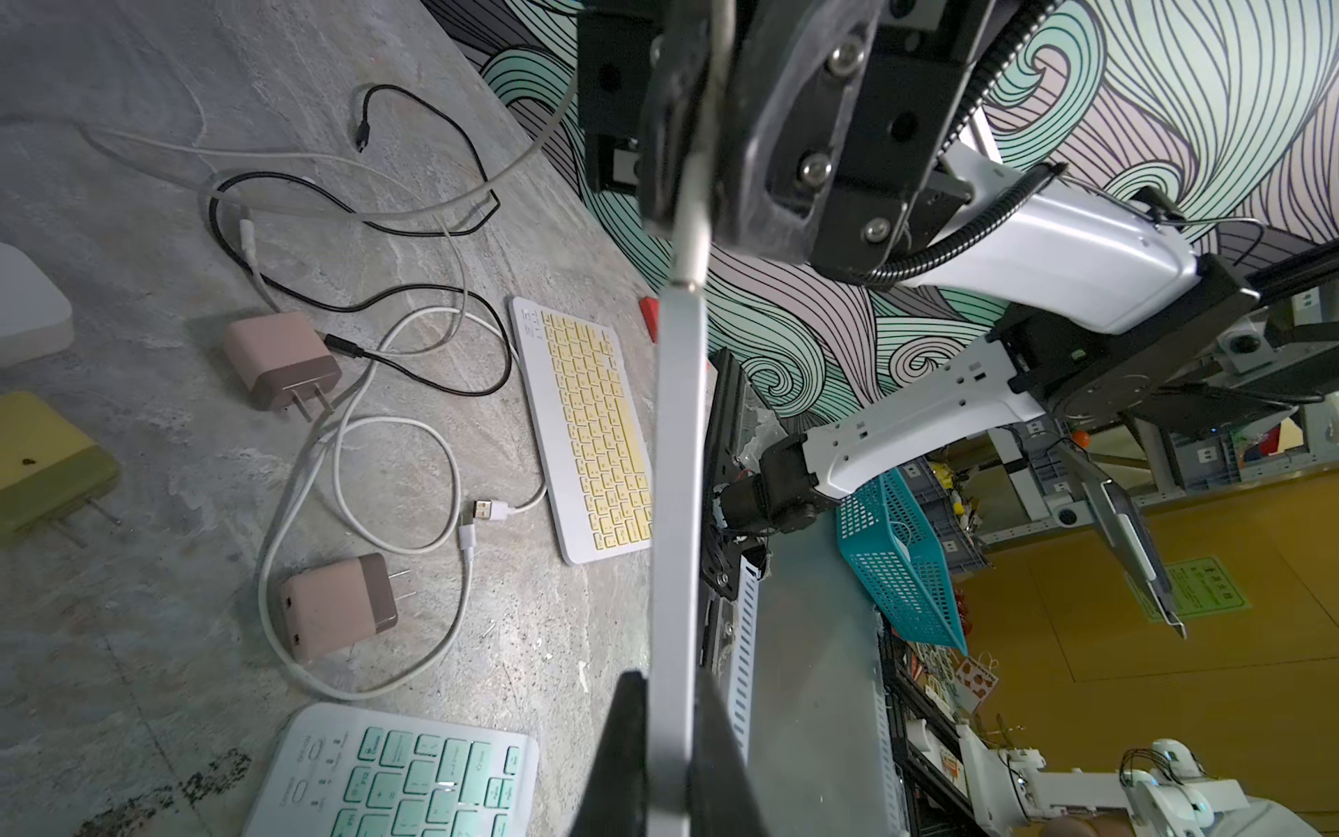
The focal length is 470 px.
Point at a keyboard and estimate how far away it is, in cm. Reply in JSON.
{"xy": [369, 774], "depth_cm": 24.9}
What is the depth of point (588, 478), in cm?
43.9
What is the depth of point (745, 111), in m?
0.07
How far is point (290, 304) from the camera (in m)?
0.31
